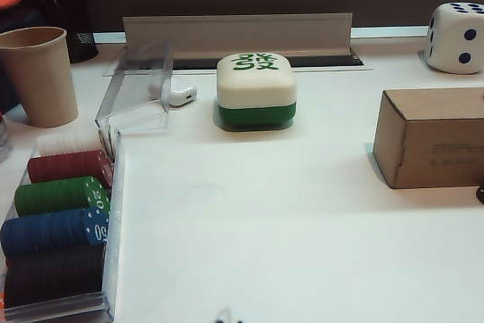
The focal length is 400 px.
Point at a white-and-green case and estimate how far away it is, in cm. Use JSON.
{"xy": [256, 91], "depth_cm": 41.6}
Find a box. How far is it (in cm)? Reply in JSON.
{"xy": [460, 138], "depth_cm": 33.2}
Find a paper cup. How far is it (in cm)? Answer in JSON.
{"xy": [34, 76], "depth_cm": 41.7}
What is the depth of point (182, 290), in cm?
26.7
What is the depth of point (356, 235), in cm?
31.0
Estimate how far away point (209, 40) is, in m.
0.66
